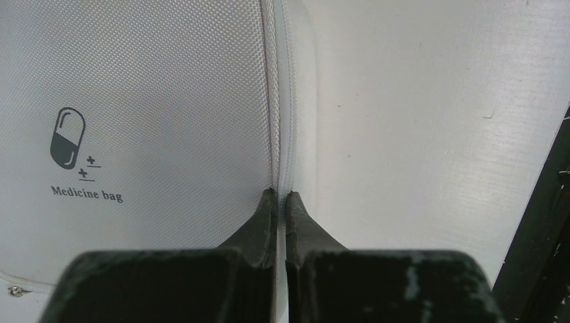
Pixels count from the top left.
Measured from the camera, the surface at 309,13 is 198 millimetres away.
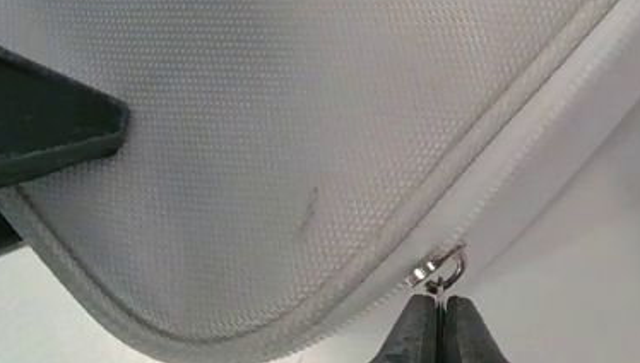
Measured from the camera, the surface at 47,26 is 190 millimetres away.
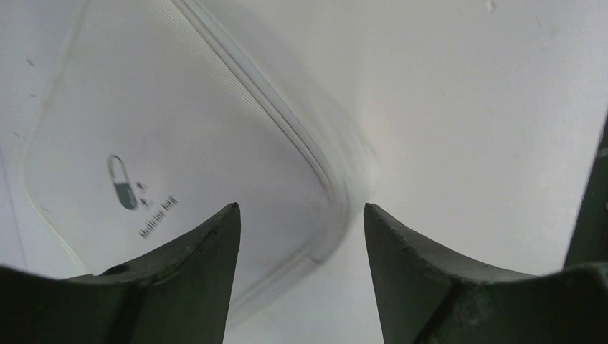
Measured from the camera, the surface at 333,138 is 251 millimetres away.
